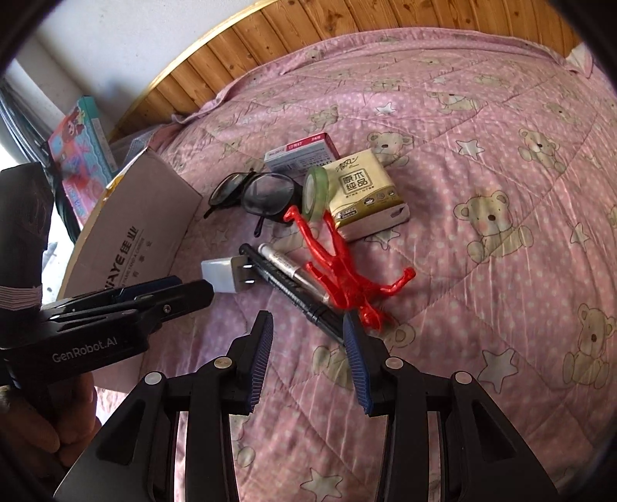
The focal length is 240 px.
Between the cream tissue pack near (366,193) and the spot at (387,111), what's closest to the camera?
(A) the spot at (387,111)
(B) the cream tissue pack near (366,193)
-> (B) the cream tissue pack near (366,193)
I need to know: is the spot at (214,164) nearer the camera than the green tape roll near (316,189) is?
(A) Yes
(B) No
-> (B) No
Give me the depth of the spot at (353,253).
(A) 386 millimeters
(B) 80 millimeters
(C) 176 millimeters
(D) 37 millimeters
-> (C) 176 millimeters
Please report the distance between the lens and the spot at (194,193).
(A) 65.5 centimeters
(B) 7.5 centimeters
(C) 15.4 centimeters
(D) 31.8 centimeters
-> (D) 31.8 centimeters
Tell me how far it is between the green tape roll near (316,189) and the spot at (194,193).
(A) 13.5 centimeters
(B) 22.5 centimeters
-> (B) 22.5 centimeters
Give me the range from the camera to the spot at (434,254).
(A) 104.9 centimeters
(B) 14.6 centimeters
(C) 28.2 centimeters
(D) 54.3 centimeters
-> (B) 14.6 centimeters
